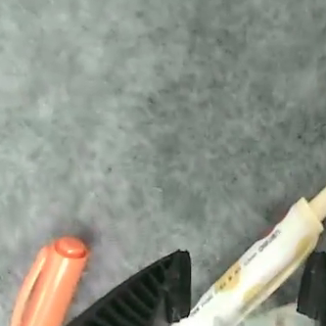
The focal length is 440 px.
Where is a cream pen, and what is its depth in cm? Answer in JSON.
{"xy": [257, 267], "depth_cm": 12.4}
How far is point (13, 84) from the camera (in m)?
0.138
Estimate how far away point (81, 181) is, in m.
0.140
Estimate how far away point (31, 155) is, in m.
0.141
